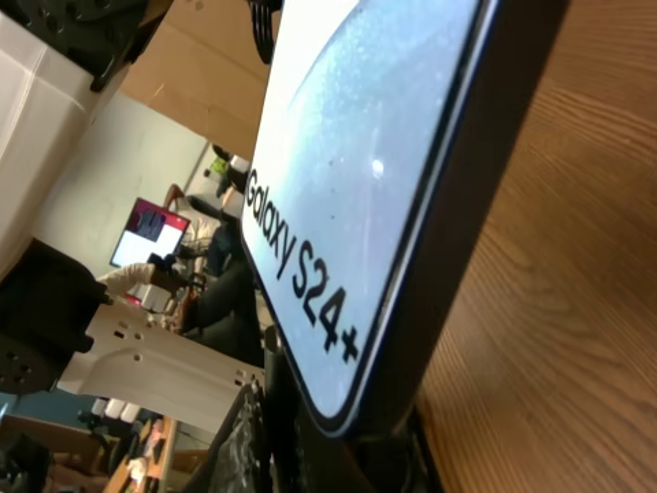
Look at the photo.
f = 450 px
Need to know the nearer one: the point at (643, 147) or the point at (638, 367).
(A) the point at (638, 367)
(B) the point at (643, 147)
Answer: A
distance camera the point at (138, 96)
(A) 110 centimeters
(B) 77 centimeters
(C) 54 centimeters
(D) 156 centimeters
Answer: B
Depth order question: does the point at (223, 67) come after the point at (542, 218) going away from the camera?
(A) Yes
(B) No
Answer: A
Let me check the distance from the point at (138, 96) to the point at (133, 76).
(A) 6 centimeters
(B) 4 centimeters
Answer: B
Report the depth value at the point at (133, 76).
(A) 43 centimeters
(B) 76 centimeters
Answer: B
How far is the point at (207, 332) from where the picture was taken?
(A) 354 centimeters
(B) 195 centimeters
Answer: B
